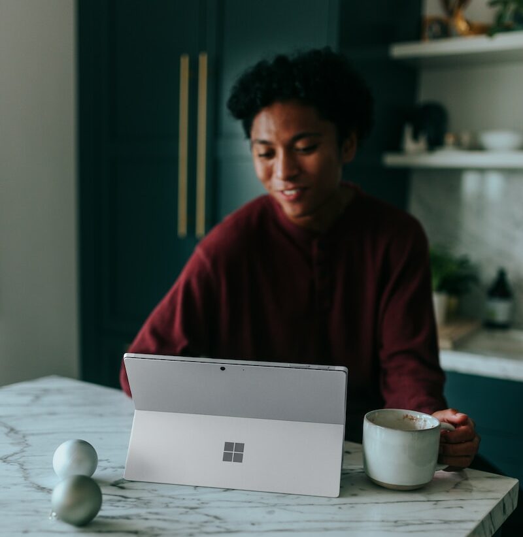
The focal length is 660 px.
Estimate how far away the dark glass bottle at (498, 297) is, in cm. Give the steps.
Edge pixels: (501, 267), (497, 328)
Physical span ≈ 22.2 cm
Span in pixels = √((501 - 497)² + (328 - 267)²) = 61 px
Depth = focal length · physical span / span in pixels = 660 · 22.2 / 61 = 240.2 cm
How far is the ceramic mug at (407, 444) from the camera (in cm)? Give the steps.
Edge pixels: (362, 428), (453, 428)
Physical span ≈ 12.6 cm
Span in pixels = 453 - 362 = 91 px
Depth = focal length · physical span / span in pixels = 660 · 12.6 / 91 = 91.4 cm
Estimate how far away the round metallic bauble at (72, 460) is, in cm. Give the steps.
Edge pixels: (52, 458), (97, 458)
Physical span ≈ 6.5 cm
Span in pixels = 97 - 52 = 45 px
Depth = focal length · physical span / span in pixels = 660 · 6.5 / 45 = 95.3 cm
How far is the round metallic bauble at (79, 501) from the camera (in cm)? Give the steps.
Edge pixels: (77, 474), (77, 527)
Physical span ≈ 6.4 cm
Span in pixels = 527 - 474 = 53 px
Depth = focal length · physical span / span in pixels = 660 · 6.4 / 53 = 79.7 cm
